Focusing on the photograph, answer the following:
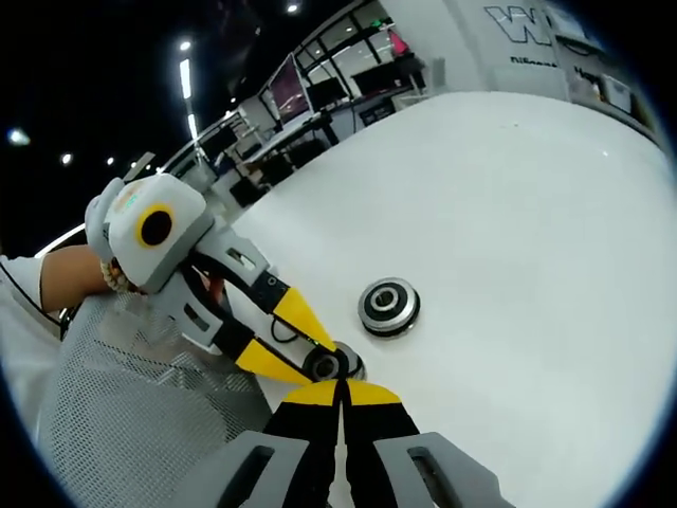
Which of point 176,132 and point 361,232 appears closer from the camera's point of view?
point 361,232

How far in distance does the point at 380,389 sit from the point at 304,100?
28.28 inches

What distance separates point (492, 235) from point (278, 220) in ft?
1.08

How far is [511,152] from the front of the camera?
0.21 metres

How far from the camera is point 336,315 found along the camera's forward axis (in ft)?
0.61

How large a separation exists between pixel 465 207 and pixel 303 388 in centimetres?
20.9

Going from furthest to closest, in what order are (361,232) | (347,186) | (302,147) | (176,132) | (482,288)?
(176,132) → (302,147) → (347,186) → (361,232) → (482,288)

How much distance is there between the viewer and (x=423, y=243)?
191 mm

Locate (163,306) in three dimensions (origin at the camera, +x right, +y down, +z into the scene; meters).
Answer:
(-0.124, 0.027, 0.118)

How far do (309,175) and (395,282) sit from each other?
0.41 meters

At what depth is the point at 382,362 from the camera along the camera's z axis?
14.1 cm

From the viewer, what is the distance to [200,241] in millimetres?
135

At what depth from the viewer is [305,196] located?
15.53 inches

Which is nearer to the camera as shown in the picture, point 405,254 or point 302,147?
point 405,254

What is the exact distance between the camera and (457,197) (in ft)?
0.68

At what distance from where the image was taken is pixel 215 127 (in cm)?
335.6

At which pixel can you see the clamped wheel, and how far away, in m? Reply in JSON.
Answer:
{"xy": [326, 366], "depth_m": 0.137}

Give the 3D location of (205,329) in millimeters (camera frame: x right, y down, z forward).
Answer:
(-91, 41, 126)
